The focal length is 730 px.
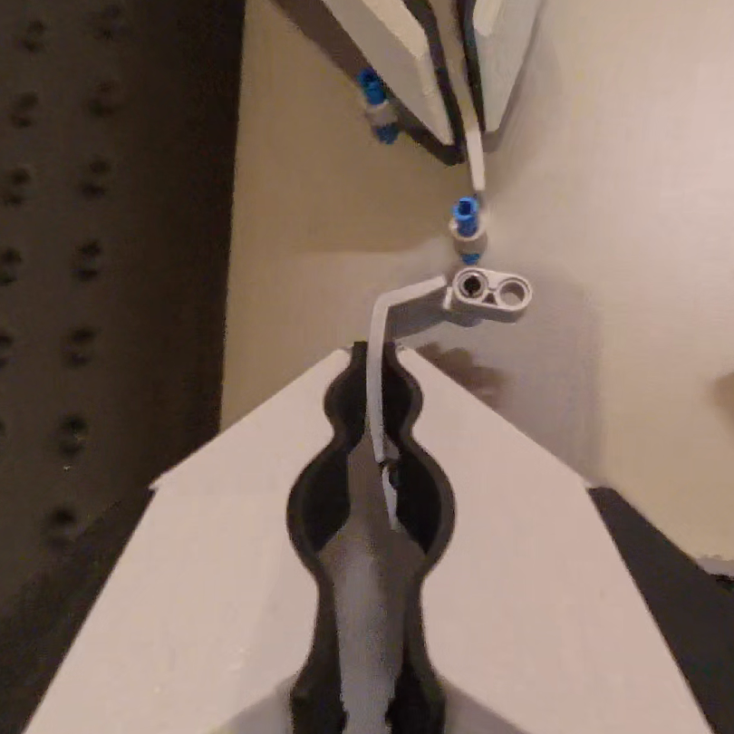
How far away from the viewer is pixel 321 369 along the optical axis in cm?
12.0

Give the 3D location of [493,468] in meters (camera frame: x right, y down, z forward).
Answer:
(0.017, 0.014, 0.098)

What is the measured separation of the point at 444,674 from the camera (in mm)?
69

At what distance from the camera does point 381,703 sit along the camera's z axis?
0.516 ft

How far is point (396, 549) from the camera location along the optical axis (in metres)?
0.165

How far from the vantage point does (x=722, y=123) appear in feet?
0.559

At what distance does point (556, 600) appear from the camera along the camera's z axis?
0.253 feet

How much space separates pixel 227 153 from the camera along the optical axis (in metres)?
0.198

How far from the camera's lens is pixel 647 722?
0.064 meters

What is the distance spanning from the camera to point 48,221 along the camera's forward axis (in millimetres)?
187
